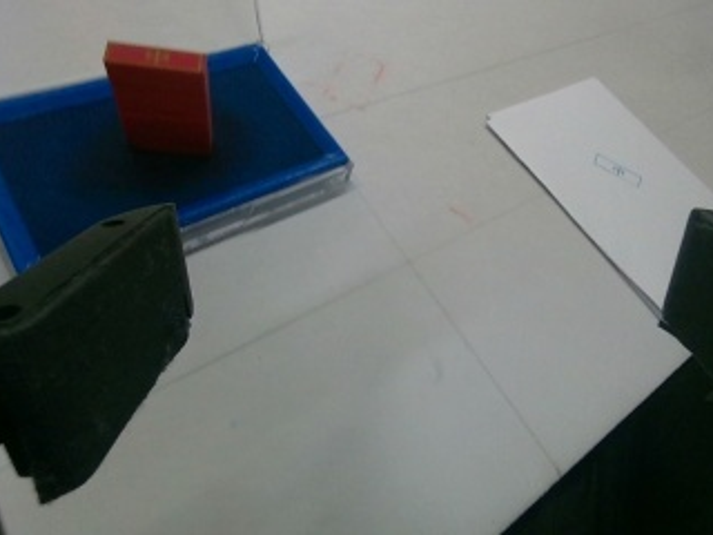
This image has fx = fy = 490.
Roughly how far is the red block located at [159, 96] from point [183, 415] in the actual scene?
About 11.5 cm.
the depth at point [183, 415]?
About 17.2 cm.
Depth to point [192, 417], please.
About 17.2 cm.
How much distance separates the camera from the red block located at [159, 96]?
About 18.3 cm.
What's the distance to the blue tray located at [290, 143] from the camera position?
About 22.2 cm.
Check whether the distance from the camera to point [335, 125] is below 15 cm. Yes or no?
No.
More than 20 cm between the camera and point [676, 67]? Yes or no?
Yes.
